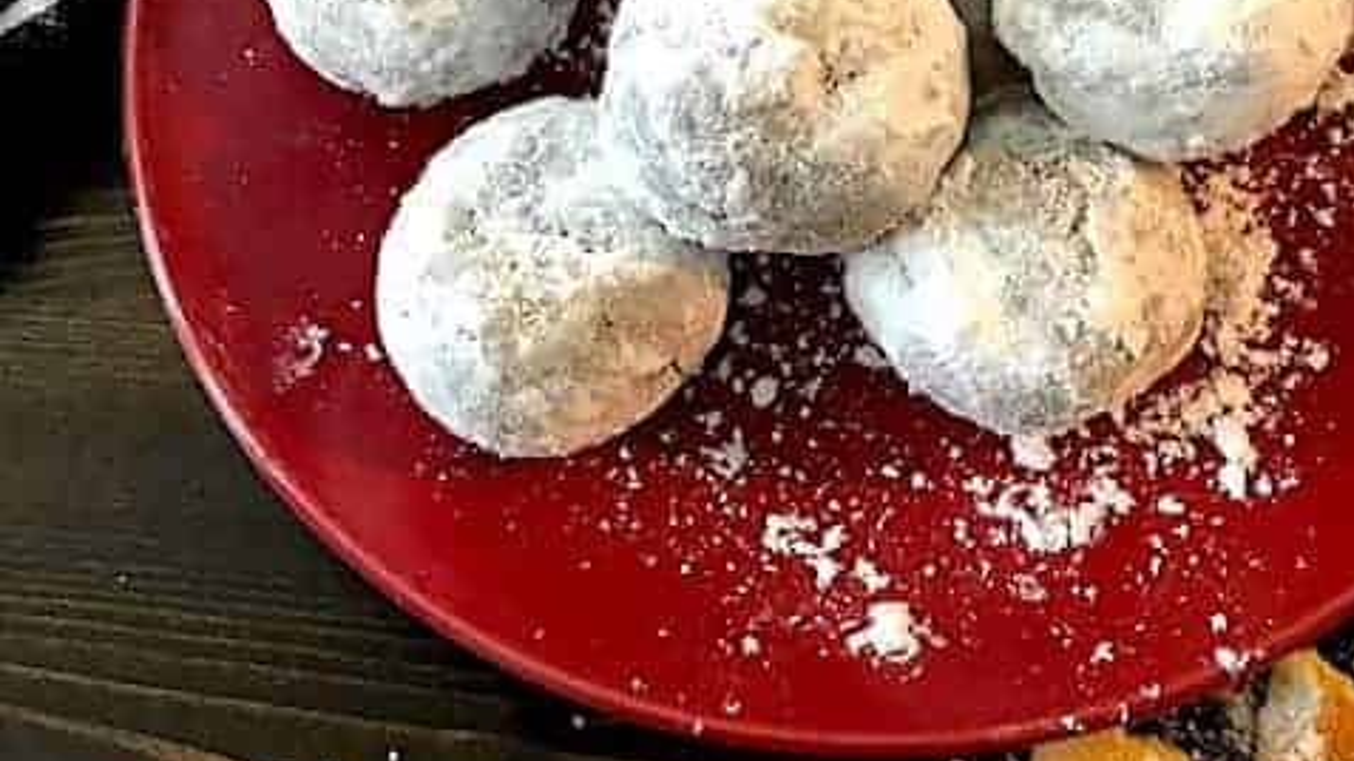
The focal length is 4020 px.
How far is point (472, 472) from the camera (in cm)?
45.7
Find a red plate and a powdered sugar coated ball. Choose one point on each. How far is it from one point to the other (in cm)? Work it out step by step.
Red plate: at (833, 427), depth ≈ 46.2 cm
Powdered sugar coated ball: at (1037, 276), depth ≈ 43.4 cm
Gap across the image ≈ 2.9 cm
Depth gap = 46.2 - 43.4 = 2.8 cm
Distance = sqrt(gap across the image^2 + depth gap^2) = sqrt(2.9^2 + 2.8^2) = 4.0 cm
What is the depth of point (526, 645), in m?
0.45
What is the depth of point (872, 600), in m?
0.45
